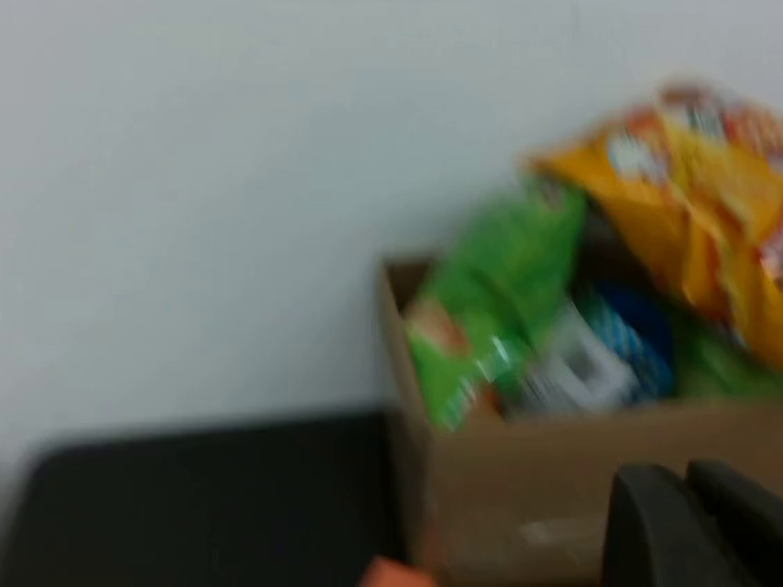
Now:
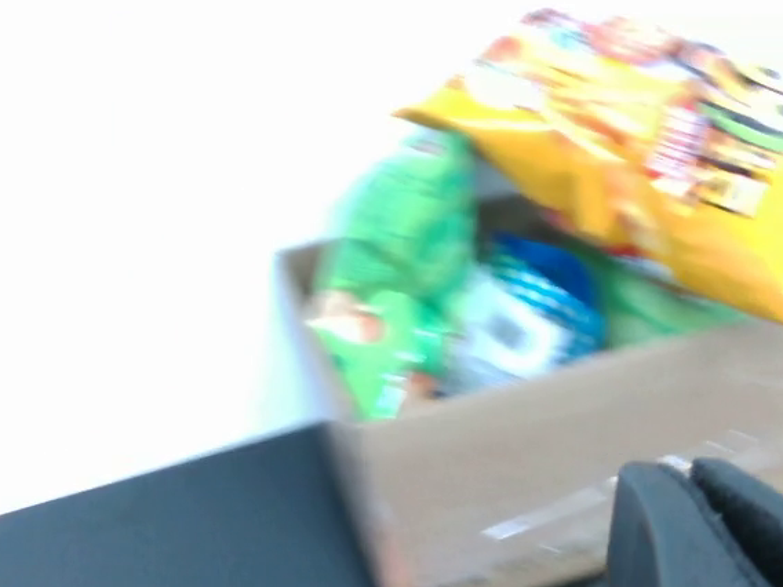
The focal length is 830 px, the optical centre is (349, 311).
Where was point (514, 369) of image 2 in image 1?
[581, 401]
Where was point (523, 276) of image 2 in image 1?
[607, 319]
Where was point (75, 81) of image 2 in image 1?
[227, 78]
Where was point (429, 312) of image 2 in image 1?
[515, 338]
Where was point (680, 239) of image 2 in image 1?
[762, 314]
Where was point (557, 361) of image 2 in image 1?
[623, 401]
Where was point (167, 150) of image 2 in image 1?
[296, 150]
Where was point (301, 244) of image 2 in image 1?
[403, 252]
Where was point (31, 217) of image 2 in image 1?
[166, 191]
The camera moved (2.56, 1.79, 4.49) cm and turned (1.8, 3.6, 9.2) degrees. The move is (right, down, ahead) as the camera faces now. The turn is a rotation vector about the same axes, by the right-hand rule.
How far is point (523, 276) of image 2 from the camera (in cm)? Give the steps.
Match in image 1: (607, 319)
Lens distortion: small
Without the rotation = (607, 319) rotated by (-1.8, -3.6, -9.2) degrees = (551, 308)
Parallax in y = 308 − 276 = 32 px
Pixels from centre = 308 − 311 = -3 px
Depth = (focal length × move down − pixels from centre × move ahead) ÷ parallax = (830 × 1.79 − (-3) × 4.49) ÷ 32 = (1485.7 − (-13.47)) ÷ 32 = 1499.17 ÷ 32 = 46.8 cm
